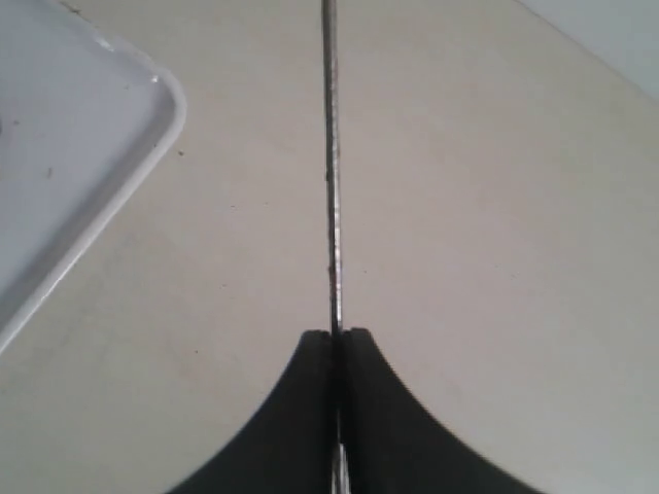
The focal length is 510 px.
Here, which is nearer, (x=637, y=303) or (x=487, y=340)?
(x=487, y=340)

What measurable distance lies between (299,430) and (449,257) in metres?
0.265

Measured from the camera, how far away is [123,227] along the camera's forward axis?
285 millimetres

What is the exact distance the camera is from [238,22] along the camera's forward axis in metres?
0.328

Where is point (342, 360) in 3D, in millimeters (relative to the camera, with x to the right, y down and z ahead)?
(3, 27, 102)

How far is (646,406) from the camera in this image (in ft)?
1.100

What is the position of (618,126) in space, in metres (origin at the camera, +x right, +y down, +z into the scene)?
(0.216, -0.074, 0.381)

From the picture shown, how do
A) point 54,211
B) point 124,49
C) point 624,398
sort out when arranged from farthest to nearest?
point 624,398 → point 124,49 → point 54,211

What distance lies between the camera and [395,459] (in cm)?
6.8

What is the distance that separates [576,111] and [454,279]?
0.536 ft

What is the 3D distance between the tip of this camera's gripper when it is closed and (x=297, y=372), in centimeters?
2.6

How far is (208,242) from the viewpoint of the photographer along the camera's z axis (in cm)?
29.4

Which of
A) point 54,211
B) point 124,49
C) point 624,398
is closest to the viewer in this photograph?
point 54,211

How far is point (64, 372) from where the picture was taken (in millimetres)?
264

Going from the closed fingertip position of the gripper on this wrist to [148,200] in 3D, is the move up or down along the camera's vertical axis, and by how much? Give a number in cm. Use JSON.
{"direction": "up", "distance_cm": 4.9}

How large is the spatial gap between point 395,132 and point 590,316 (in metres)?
0.178

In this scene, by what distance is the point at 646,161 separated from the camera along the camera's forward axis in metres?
0.380

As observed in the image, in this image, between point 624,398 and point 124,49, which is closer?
point 124,49

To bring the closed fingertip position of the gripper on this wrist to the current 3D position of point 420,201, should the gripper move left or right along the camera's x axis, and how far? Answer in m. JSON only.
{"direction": "right", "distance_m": 0.059}

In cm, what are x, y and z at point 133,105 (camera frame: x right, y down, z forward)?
(-11.4, -7.1, 29.9)

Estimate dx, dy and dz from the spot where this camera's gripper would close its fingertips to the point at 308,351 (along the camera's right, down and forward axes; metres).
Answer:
(-0.005, -0.008, -0.016)

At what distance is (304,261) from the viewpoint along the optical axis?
30.5 centimetres

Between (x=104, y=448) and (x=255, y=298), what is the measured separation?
10.6 cm

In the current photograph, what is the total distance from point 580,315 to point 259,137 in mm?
240

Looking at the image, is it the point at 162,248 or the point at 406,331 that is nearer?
the point at 162,248

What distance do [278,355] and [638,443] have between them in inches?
9.44

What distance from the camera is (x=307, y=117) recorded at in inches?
12.82
